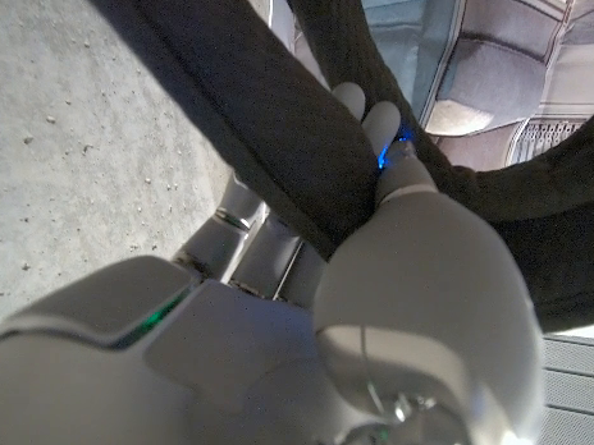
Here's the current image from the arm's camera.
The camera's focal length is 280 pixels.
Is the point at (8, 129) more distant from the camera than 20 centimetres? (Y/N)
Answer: Y.
